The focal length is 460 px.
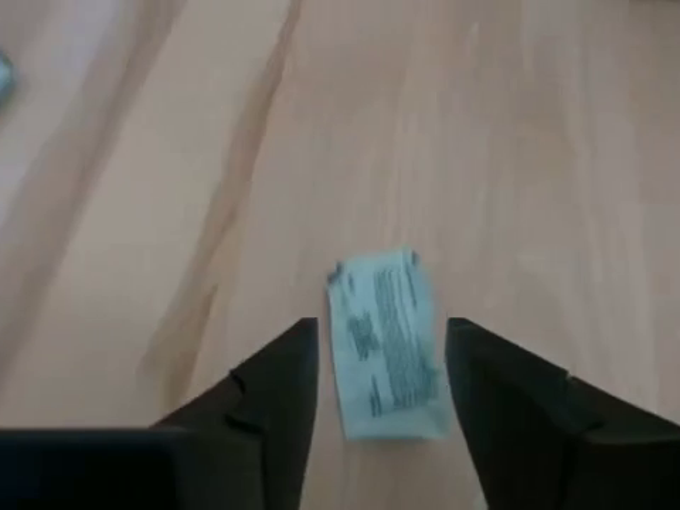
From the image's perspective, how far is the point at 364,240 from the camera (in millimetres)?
152

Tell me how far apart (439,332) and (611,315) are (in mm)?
60

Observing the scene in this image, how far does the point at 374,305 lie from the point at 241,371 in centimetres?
7.3

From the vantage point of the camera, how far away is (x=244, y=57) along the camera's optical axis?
0.588 feet

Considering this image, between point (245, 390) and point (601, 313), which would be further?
point (601, 313)

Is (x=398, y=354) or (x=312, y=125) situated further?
(x=312, y=125)

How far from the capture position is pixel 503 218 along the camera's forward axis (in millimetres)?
162

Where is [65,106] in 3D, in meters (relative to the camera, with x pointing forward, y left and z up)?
(0.161, 0.098, 0.053)

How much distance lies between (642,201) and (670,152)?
3.1 cm

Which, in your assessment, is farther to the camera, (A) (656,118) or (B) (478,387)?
(A) (656,118)

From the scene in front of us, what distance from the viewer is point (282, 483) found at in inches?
2.72

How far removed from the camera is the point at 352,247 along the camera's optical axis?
0.150 meters

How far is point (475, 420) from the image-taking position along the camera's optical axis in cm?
8.9

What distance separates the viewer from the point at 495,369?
79 millimetres

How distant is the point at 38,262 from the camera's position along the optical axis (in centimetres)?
13.7

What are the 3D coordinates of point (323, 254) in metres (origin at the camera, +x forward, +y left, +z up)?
(0.148, 0.005, 0.000)

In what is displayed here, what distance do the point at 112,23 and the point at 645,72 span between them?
0.225 m

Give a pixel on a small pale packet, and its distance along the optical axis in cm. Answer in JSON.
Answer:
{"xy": [390, 347], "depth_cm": 13.8}
